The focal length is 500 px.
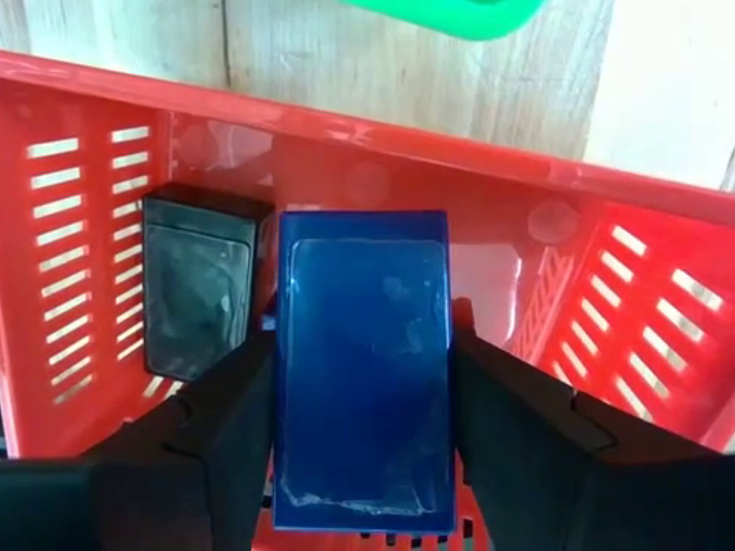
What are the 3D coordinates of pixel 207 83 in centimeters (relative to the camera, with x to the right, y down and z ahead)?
(-4.5, -5.4, 13.7)

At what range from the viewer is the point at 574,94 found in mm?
129

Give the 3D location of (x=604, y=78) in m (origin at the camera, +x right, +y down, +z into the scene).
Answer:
(0.058, -0.048, 0.127)

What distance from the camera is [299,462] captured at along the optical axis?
9.2 cm

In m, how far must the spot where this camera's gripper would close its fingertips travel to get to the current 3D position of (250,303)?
0.047

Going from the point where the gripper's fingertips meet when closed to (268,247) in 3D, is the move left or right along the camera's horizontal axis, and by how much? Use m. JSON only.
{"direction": "left", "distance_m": 0.030}

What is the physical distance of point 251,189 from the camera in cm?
14.7

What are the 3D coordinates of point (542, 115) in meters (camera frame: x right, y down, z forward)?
(0.045, -0.041, 0.132)

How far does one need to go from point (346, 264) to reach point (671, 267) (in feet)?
0.228

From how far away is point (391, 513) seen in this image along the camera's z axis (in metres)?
0.092

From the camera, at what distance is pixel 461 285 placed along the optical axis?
0.152m

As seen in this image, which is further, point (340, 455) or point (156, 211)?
point (156, 211)

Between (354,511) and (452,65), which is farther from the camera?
(452,65)

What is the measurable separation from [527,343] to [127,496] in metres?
0.135

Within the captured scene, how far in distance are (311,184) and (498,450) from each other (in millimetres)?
91

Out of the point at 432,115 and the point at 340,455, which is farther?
the point at 432,115

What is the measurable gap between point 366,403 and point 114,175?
0.302 ft

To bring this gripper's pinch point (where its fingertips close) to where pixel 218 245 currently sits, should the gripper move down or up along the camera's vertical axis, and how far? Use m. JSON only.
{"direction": "up", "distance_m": 0.026}

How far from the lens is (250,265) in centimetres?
13.5

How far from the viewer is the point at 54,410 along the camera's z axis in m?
0.132

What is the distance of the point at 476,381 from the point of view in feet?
0.288

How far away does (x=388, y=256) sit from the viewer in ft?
0.321

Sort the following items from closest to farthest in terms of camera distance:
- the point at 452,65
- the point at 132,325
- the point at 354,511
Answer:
the point at 354,511, the point at 452,65, the point at 132,325

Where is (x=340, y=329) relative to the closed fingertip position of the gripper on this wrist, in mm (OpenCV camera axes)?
(-6, -8, -14)

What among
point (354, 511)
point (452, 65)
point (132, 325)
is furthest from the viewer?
point (132, 325)

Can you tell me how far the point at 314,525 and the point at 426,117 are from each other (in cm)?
10.2
